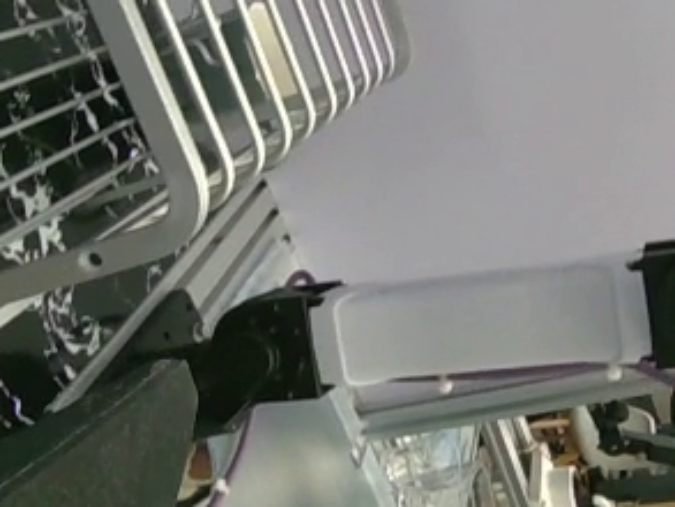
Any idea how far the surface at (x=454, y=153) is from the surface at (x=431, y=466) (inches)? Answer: 15.2 in
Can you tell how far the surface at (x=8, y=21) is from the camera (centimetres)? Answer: 58.6 cm
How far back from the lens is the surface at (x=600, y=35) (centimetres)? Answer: 72.5 cm
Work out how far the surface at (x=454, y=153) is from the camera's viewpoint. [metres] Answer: 0.805 m
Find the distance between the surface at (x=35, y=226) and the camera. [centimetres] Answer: 55.5 cm
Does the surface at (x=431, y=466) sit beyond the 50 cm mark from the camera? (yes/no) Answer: Yes
